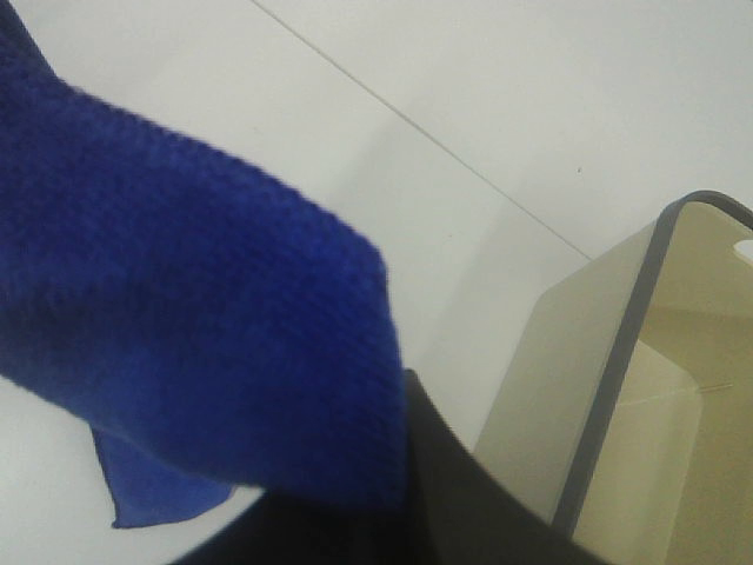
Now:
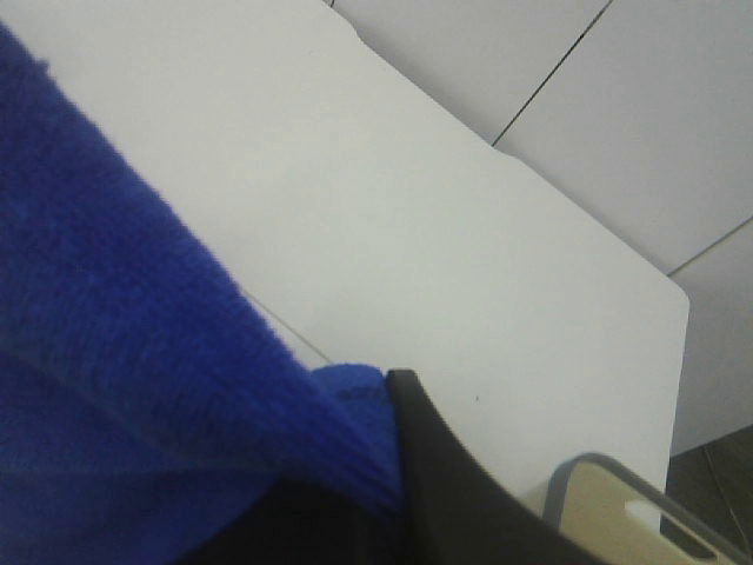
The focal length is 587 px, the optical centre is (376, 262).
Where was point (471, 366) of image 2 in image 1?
[572, 136]
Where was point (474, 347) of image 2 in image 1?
[576, 116]
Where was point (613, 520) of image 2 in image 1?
[720, 263]
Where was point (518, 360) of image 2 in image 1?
[623, 129]
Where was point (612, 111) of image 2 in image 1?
out of view
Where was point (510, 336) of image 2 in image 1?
[615, 103]
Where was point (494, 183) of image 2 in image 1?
out of view
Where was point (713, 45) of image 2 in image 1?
out of view
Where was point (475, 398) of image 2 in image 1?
[576, 167]
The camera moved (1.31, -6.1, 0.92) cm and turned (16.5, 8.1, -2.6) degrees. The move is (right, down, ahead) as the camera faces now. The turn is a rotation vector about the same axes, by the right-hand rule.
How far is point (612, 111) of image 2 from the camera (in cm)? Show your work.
Same point in image 1: out of view, so can't triangulate
Estimated depth ≈ 91.8 cm
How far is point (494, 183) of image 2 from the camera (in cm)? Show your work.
Same point in image 1: out of view, so can't triangulate
Estimated depth ≈ 95.4 cm
